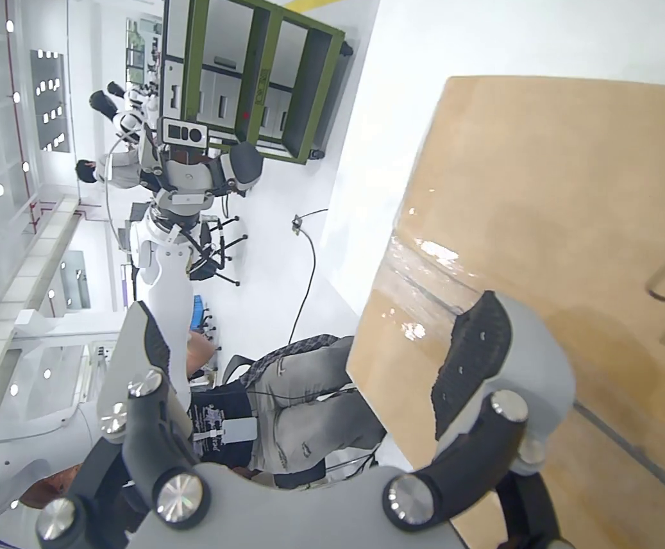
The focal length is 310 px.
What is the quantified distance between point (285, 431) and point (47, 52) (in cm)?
702.9

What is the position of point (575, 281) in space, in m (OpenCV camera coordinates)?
(0.098, 0.003, 0.124)

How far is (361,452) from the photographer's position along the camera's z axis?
36.34 inches

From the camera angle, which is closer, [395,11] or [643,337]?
[643,337]

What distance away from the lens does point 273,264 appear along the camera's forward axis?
2464 mm

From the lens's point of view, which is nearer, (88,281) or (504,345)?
(504,345)

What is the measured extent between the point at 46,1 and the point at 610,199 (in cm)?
752.6

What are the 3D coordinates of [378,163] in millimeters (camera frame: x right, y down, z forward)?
(71, -175, 495)

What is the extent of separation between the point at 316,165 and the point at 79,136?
17.872 ft

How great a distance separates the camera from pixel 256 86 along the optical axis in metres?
1.435

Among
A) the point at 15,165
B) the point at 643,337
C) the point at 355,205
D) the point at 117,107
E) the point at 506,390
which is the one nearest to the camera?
the point at 506,390

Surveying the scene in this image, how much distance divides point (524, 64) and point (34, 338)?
633.1 cm

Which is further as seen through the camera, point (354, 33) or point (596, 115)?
point (354, 33)

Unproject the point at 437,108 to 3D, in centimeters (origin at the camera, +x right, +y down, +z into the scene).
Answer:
(6.1, -9.7, 18.2)

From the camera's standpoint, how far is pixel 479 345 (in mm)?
79

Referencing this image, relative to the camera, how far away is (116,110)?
2626 mm

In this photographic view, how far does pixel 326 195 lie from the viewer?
6.058 ft

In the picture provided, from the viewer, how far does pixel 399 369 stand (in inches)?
8.54

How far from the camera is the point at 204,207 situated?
414 millimetres

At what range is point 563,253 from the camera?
0.127 metres

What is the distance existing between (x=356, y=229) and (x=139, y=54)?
6.149 m

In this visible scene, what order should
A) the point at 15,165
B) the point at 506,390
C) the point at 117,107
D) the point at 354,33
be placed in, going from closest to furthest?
the point at 506,390 → the point at 354,33 → the point at 117,107 → the point at 15,165

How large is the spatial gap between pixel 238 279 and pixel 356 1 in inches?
97.20
